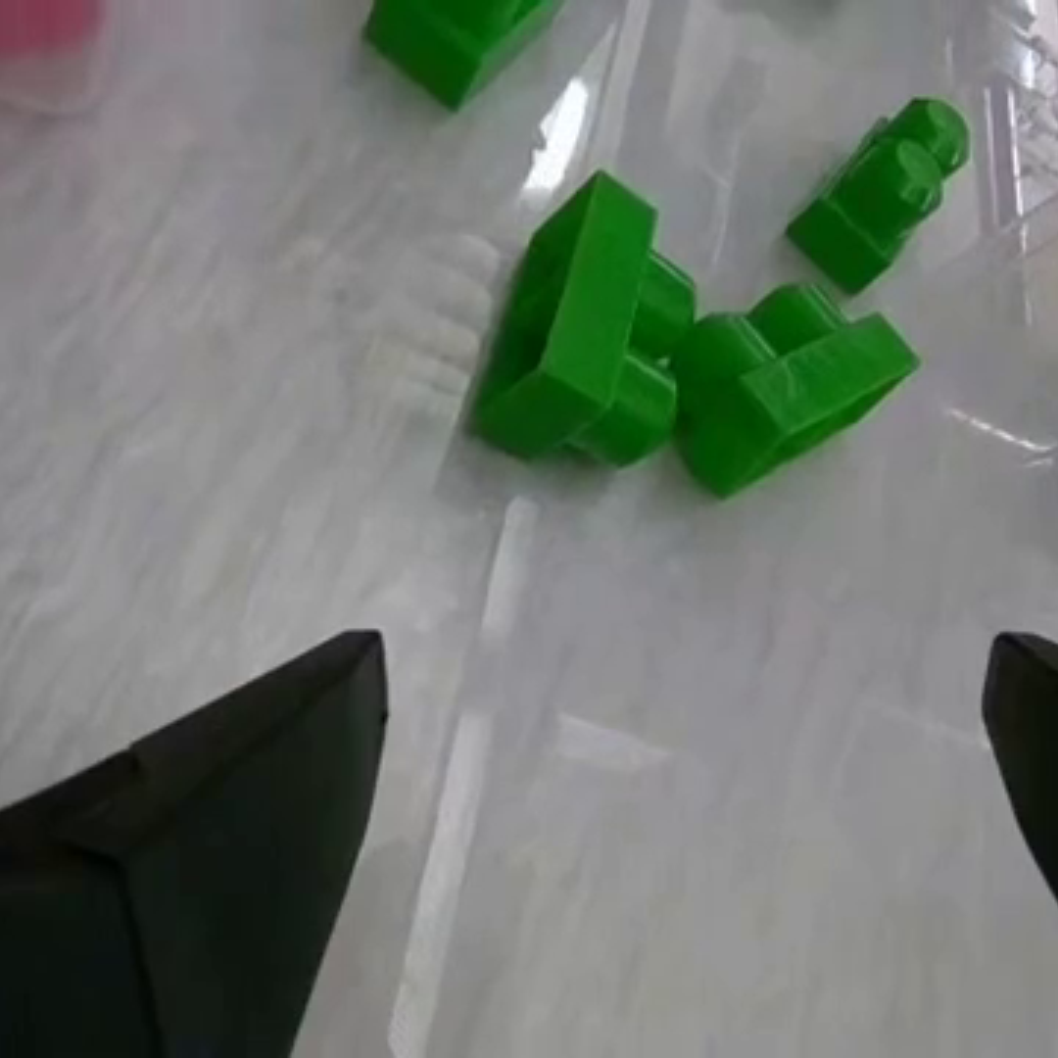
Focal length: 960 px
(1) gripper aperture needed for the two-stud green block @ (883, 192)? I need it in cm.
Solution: Approximately 2.9 centimetres.
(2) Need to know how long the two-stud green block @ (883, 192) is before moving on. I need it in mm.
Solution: Approximately 66 millimetres.
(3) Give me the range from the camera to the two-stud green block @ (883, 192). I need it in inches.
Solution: Approximately 11.2 inches.
